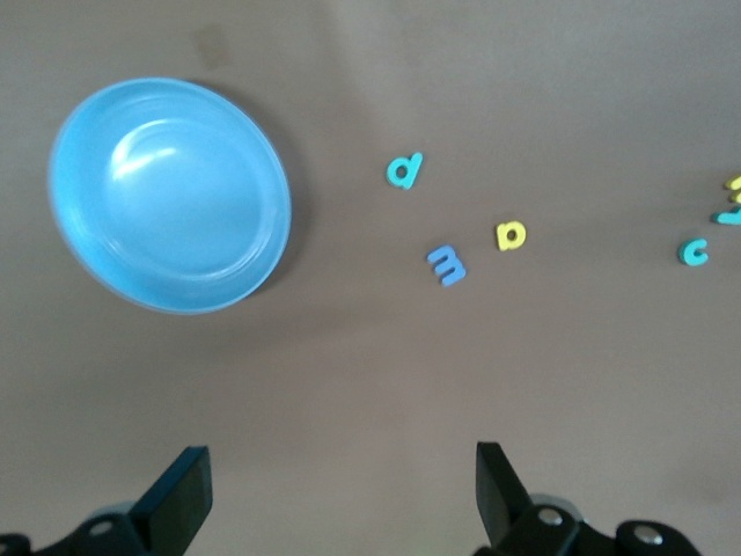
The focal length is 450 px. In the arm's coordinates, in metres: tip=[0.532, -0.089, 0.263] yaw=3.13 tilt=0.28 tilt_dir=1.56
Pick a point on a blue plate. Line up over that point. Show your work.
Blue plate: at (168, 185)
Going straight down, the gripper lands at: (362, 245)
Offset right in the image ~ -0.168 m
Offset up in the image ~ 0.059 m
Image right, in the arm's axes = (cos(yaw), sin(yaw)) = (cos(3.13), sin(3.13)) = (-1.000, 0.012)
Image up, in the arm's axes = (-sin(yaw), cos(yaw)) = (-0.012, -1.000)
Move = offset right * image right + offset up * image up = -0.168 * (-1.000, 0.012) + 0.059 * (-0.012, -1.000) = (0.167, -0.061) m
New position = tip + move = (0.532, -0.089) + (0.167, -0.061) = (0.699, -0.150) m
Length of the move = sqrt(0.167**2 + (-0.061)**2) = 0.178 m
Lined up already (within 0.02 m)? 0.178 >= 0.02, so no
